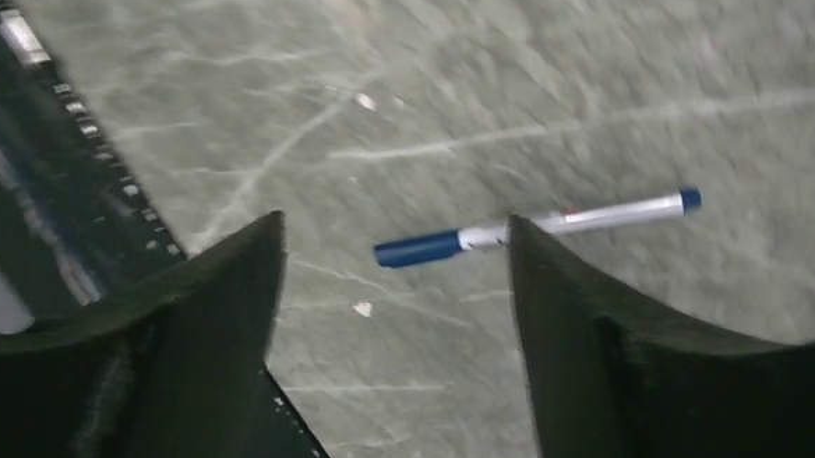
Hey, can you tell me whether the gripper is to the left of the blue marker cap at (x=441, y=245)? yes
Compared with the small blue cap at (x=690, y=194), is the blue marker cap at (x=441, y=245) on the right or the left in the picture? left
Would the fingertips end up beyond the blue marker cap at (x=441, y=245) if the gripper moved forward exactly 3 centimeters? no
